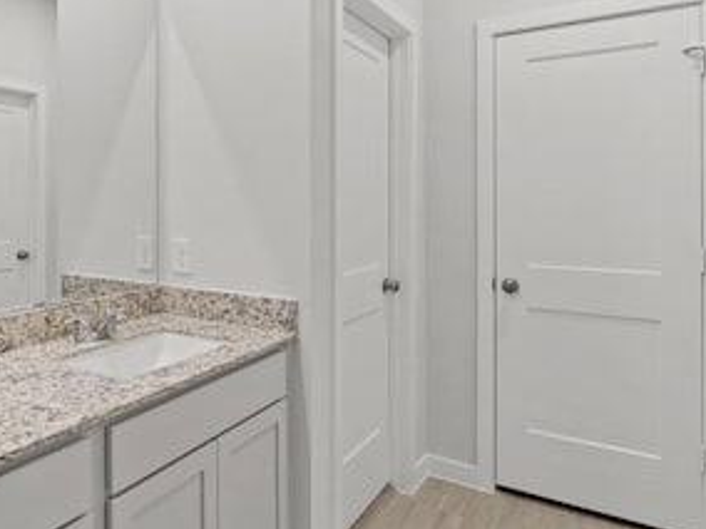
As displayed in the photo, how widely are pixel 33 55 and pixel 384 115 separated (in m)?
1.55

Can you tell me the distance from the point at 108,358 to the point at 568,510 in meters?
2.09

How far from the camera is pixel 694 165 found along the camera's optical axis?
8.46 feet

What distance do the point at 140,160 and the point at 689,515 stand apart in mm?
2459

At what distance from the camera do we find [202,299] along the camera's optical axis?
2.08 m

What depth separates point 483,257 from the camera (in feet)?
9.52

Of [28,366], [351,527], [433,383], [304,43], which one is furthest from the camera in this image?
[433,383]

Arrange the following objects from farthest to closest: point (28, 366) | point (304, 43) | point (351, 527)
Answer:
point (351, 527) → point (304, 43) → point (28, 366)

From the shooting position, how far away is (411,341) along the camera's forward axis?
2.92m

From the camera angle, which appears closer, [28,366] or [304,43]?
[28,366]

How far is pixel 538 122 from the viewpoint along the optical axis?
276 cm

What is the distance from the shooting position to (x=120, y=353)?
1770 mm

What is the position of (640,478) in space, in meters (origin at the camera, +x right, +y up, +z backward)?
(1.06, -0.81, -2.80)

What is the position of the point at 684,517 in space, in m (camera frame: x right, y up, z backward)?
(1.18, -0.93, -2.76)

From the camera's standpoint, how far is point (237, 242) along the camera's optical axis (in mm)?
2020

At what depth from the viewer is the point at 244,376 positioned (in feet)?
5.66

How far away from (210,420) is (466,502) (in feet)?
5.49

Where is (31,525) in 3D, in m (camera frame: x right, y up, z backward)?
(-0.59, -0.47, -1.06)

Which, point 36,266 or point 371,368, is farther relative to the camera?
point 371,368

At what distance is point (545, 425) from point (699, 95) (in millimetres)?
1452

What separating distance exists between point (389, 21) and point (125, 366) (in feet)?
5.65

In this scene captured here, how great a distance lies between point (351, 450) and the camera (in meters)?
2.58

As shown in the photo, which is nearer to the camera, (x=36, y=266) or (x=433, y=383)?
(x=36, y=266)
